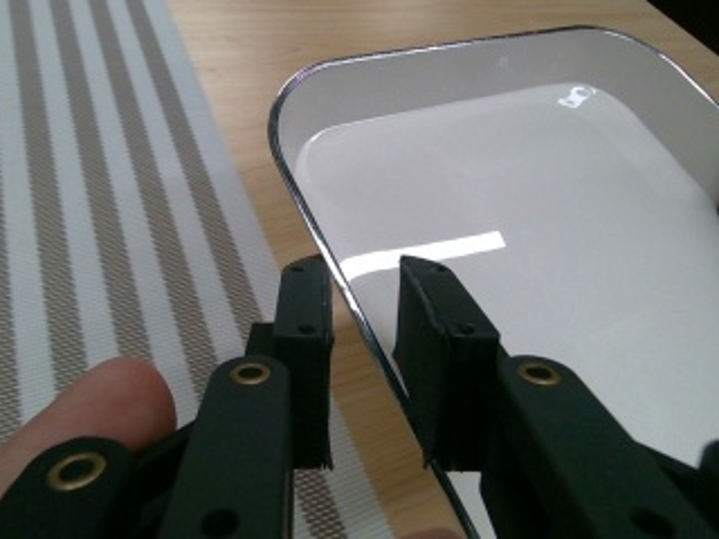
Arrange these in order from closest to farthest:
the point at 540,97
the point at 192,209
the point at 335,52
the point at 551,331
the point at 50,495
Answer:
the point at 50,495 → the point at 551,331 → the point at 540,97 → the point at 192,209 → the point at 335,52

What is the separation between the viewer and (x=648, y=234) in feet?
0.582

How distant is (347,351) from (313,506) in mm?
61

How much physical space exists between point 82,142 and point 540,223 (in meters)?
0.213

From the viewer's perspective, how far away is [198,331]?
19.0 centimetres

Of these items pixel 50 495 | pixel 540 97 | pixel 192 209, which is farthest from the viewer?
pixel 192 209

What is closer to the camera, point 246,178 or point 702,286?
point 702,286

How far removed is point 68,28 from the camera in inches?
10.94

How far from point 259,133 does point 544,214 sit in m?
0.159

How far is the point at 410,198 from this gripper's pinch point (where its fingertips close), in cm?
7.1

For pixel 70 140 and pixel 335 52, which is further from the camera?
pixel 335 52

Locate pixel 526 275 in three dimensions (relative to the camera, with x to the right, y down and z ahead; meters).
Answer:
(0.055, 0.002, 0.167)

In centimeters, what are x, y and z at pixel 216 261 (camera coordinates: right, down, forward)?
(-6.3, -0.4, 21.1)

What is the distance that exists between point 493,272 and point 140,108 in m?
0.204

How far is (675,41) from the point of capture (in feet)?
1.552

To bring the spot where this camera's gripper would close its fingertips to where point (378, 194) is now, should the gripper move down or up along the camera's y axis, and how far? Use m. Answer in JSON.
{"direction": "up", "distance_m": 0.034}

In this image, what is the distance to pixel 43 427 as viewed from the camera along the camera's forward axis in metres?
0.061

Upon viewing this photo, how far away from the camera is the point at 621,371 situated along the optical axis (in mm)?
148

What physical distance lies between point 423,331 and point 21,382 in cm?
15.3

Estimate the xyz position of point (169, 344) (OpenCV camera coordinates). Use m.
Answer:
(-0.074, 0.029, 0.184)

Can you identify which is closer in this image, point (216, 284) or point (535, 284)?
point (535, 284)

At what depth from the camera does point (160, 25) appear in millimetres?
301

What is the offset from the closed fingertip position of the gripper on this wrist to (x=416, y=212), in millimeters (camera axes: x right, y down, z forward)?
(19, -28, 58)

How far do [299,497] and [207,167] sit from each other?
0.528ft

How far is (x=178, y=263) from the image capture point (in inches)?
8.08

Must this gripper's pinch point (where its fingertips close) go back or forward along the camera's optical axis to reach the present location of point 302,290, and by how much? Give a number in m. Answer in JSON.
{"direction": "back", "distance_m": 0.025}

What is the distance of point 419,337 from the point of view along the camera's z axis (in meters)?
0.089
